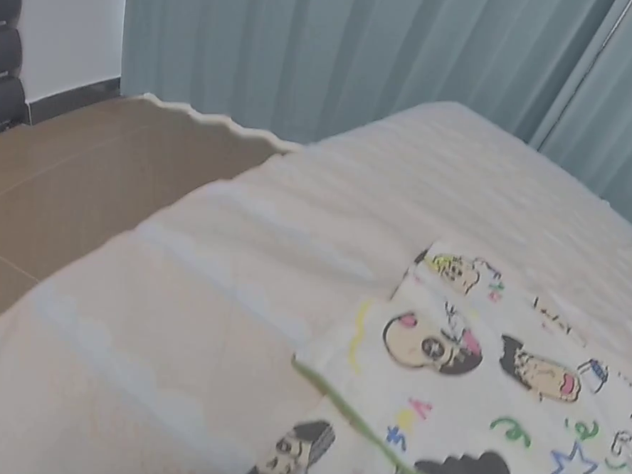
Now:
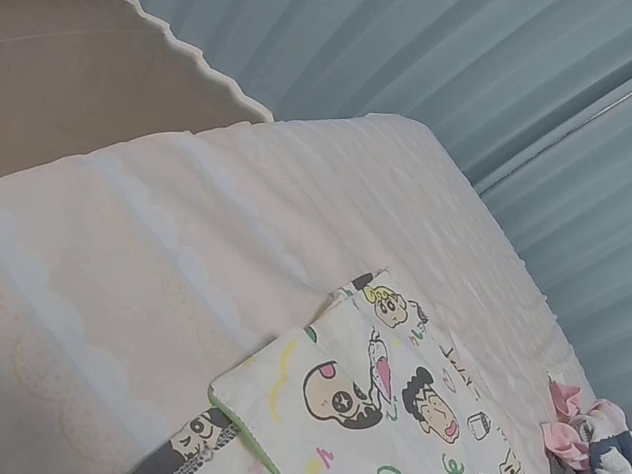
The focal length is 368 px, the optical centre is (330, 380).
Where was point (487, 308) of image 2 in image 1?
[583, 257]
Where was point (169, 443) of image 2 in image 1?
[255, 469]
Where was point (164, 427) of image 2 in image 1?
[248, 453]
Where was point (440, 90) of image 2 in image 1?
[458, 64]
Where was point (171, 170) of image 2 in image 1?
[211, 217]
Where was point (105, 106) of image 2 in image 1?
[159, 193]
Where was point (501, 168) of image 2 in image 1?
[548, 116]
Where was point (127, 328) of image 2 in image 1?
[196, 367]
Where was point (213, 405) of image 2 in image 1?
[298, 422]
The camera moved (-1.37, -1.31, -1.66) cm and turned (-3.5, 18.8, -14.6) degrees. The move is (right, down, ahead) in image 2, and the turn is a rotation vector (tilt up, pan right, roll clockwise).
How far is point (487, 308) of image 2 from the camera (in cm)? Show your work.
Same point in image 1: (583, 257)
Lens distortion: too large to triangulate
Depth by eye ≈ 51.5 cm
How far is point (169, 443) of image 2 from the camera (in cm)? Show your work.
Same point in image 1: (255, 469)
Lens distortion: too large to triangulate
Depth by eye ≈ 13.9 cm
